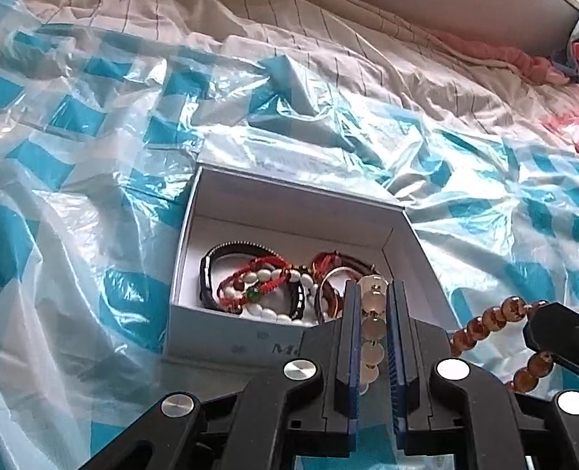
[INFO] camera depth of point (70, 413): 164mm.
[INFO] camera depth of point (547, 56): 1112mm.
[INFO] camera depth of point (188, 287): 257mm.
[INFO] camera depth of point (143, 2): 586mm.
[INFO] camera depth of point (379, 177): 438mm.
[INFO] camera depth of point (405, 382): 77mm.
